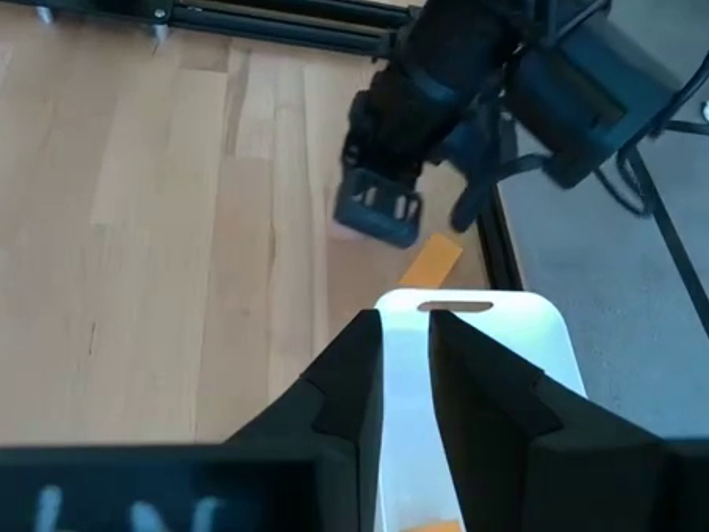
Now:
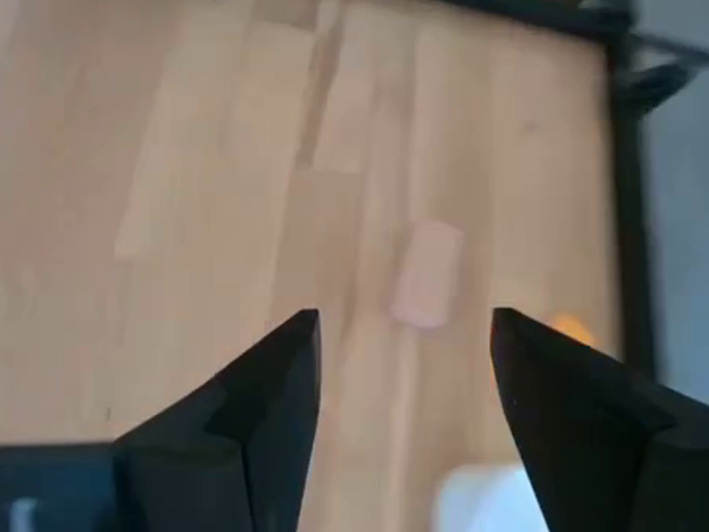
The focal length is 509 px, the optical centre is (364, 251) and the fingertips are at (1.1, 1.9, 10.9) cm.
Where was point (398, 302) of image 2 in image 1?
[310, 236]
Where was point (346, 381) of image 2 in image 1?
[276, 291]
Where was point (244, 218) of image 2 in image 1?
[186, 191]
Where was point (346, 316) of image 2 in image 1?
[271, 251]
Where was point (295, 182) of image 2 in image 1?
[222, 166]
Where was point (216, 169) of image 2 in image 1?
[162, 163]
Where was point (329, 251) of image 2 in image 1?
[253, 208]
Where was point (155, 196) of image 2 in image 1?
[117, 183]
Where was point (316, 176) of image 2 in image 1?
[238, 161]
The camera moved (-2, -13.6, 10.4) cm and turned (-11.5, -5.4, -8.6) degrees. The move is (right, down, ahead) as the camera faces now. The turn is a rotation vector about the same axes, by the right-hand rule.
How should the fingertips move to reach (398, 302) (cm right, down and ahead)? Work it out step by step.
Same point in image 1: (310, 236)
Lens distortion: small
With the camera's turn undone = (310, 236) rotated by (11.5, 5.4, 8.6) degrees = (368, 128)
Parallax in y = 128 - 302 = -174 px
Pixels from centre = 128 - 251 = -123 px
Depth = (focal length * move down - pixels from centre * move ahead) / parallax = (509 * (-13.6) - (-123) * 10.4) / (-174) = (-6922.4 - (-1279.2)) / (-174) = -5643.2 / (-174) = 32.4 cm
Right of the camera = (x - centre x) * depth / focal length = (398 - 364) * 32.4 / 509 = 2.2 cm
Down from the camera = (y - centre y) * depth / focal length = (302 - 251) * 32.4 / 509 = 3.2 cm
From the fingertips = (right, down, depth) - fingertips = (2.2, 3.2, 32.4) - (1.1, 1.9, 10.9) = (1.1, 1.3, 21.5) cm
Between the fingers? no
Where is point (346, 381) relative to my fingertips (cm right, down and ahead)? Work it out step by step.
Same point in image 1: (276, 291)
Lens distortion: small
With the camera's turn undone = (276, 291) rotated by (11.5, 5.4, 8.6) degrees = (327, 179)
Parallax in y = 179 - 381 = -202 px
Pixels from centre = 179 - 251 = -72 px
Depth = (focal length * move down - pixels from centre * move ahead) / parallax = (509 * (-13.6) - (-72) * 10.4) / (-202) = (-6922.4 - (-748.8)) / (-202) = -6173.6 / (-202) = 30.6 cm
Right of the camera = (x - centre x) * depth / focal length = (346 - 364) * 30.6 / 509 = -1.1 cm
Down from the camera = (y - centre y) * depth / focal length = (381 - 251) * 30.6 / 509 = 7.8 cm
From the fingertips = (right, down, depth) - fingertips = (-1.1, 7.8, 30.6) - (1.1, 1.9, 10.9) = (-2.2, 5.9, 19.7) cm
Between the fingers? no
